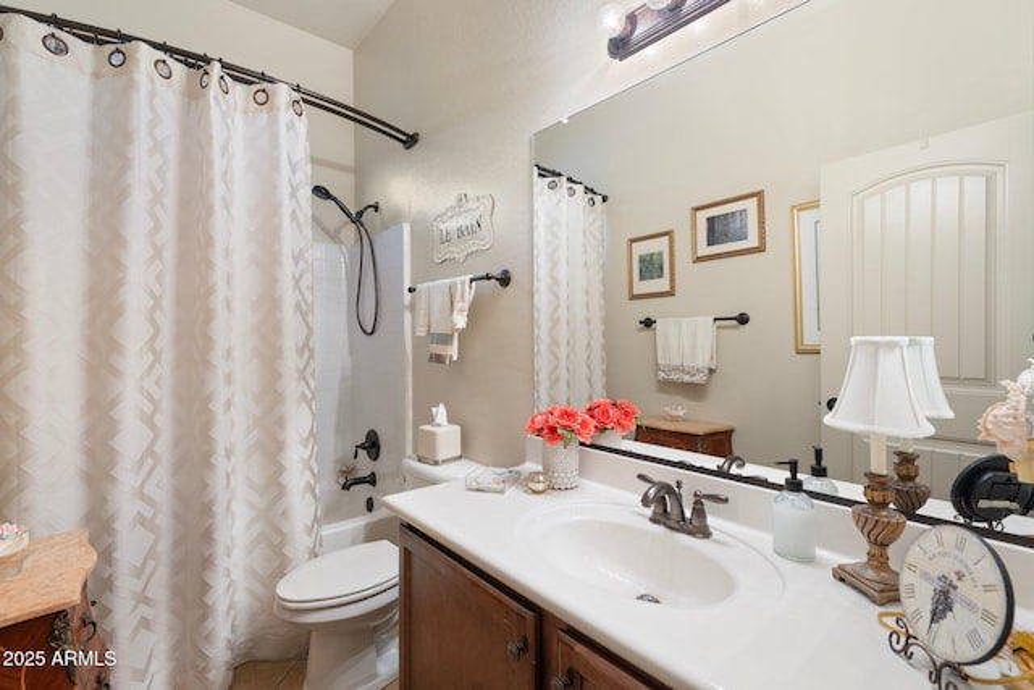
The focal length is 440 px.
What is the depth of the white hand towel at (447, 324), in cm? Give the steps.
Edge pixels: (444, 279), (444, 364)
True size: about 33.4 cm
Size in pixels = 364 - 279 = 85 px
Depth = focal length * true size / size in pixels = 440 * 33.4 / 85 = 172.9 cm
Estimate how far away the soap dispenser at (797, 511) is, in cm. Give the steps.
Edge pixels: (796, 459), (794, 561)
True size: about 19.1 cm
Size in pixels = sqrt((796 - 794)^2 + (561 - 459)^2) = 102 px
Depth = focal length * true size / size in pixels = 440 * 19.1 / 102 = 82.4 cm
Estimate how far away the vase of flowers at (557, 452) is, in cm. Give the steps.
Edge pixels: (560, 404), (560, 490)
True size: about 24.3 cm
Size in pixels = 490 - 404 = 86 px
Depth = focal length * true size / size in pixels = 440 * 24.3 / 86 = 124.3 cm
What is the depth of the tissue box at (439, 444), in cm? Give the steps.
Edge pixels: (416, 444), (462, 444)
True size: about 17.6 cm
Size in pixels = 462 - 416 = 46 px
Depth = focal length * true size / size in pixels = 440 * 17.6 / 46 = 168.3 cm
